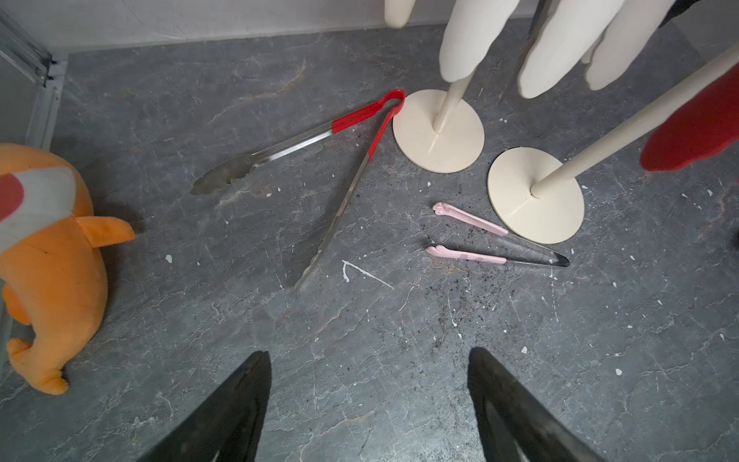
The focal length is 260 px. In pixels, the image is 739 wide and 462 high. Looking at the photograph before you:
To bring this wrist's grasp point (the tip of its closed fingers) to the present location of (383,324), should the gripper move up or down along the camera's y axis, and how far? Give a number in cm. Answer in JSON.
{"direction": "down", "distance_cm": 6.1}

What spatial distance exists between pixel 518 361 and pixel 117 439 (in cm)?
41.3

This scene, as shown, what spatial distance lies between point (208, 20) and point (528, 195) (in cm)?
54.5

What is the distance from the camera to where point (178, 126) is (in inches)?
14.08

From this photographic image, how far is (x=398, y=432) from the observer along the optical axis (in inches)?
10.38

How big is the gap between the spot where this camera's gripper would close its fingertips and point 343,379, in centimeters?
21.1

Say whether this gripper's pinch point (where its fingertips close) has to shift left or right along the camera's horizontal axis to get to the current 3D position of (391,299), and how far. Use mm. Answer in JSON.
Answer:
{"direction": "right", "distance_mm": 26}

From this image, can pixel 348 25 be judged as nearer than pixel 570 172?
No

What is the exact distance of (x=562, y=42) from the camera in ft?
0.538

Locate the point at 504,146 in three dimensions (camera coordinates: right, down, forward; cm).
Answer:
(20.6, -10.5, 39.2)

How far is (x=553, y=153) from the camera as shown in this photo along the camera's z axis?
1.297 feet

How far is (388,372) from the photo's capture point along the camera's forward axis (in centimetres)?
28.0

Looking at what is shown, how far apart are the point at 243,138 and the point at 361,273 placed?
0.240m

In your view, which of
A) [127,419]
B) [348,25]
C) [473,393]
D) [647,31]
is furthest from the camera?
[348,25]

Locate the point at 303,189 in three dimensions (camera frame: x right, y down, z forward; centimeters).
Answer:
(-8.7, -3.9, 34.2)

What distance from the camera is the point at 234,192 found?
0.333m

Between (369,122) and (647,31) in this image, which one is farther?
(369,122)

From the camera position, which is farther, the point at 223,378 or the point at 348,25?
the point at 348,25

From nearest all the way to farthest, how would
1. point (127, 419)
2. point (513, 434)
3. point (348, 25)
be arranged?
point (513, 434), point (127, 419), point (348, 25)

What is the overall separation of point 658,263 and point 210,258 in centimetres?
58.0

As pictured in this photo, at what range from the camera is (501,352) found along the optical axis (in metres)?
0.296

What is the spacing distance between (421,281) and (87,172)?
17.31 inches

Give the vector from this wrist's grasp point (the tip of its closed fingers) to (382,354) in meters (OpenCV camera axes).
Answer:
(0.015, 0.088, 0.191)

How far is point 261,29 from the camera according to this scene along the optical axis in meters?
0.431

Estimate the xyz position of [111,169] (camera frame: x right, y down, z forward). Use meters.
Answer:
(-0.330, -0.060, 0.330)

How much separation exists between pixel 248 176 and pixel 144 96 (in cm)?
19.8

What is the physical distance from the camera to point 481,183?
367 mm
